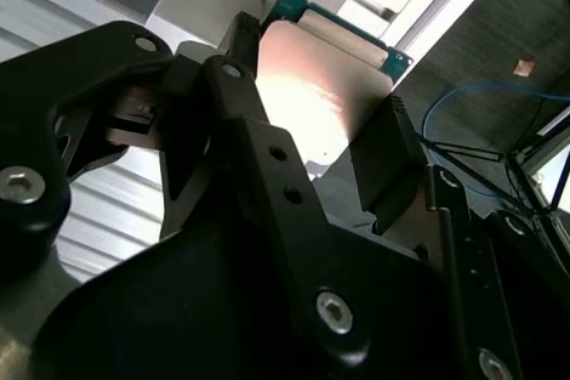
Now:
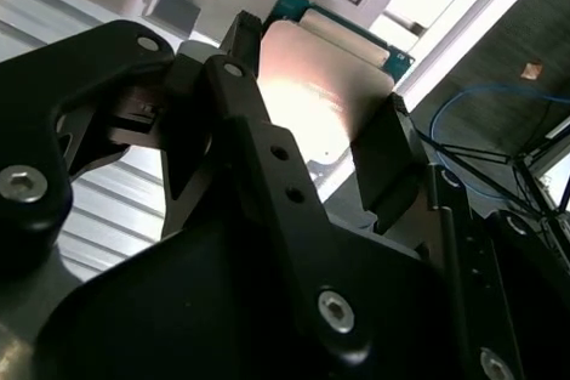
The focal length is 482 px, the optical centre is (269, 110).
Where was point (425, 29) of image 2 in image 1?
[395, 14]
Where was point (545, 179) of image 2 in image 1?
[537, 176]
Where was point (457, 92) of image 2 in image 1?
[449, 90]
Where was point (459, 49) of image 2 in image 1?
[430, 35]
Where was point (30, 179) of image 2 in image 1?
on the gripper
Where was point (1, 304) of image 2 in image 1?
on the gripper
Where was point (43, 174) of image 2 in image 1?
on the gripper
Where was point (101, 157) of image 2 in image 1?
on the gripper
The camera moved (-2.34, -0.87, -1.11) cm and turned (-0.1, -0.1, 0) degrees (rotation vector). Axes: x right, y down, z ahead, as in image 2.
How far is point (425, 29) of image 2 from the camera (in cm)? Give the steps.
In image 1: (395, 14)
Lens distortion: small
With the camera's turn undone = (395, 14) rotated by (0.1, 0.1, 0) degrees = (396, 13)
Shift in x = 396 - 425 = -29 px
Pixels from centre = 396 - 269 = 127 px
Depth = (focal length * move right - pixels from centre * move ahead) / shift = (482 * (-2.34) - 127 * (-1.11)) / (-29) = (-1127.88 - (-140.97)) / (-29) = -986.91 / (-29) = 34.0 cm
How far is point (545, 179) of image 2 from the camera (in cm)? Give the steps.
In image 1: (537, 176)
Lens distortion: small
With the camera's turn undone = (537, 176) rotated by (0.1, 0.1, 0) degrees = (538, 175)
Shift in x = 538 - 545 = -7 px, too small to triangulate
Estimated depth ~ 131.3 cm
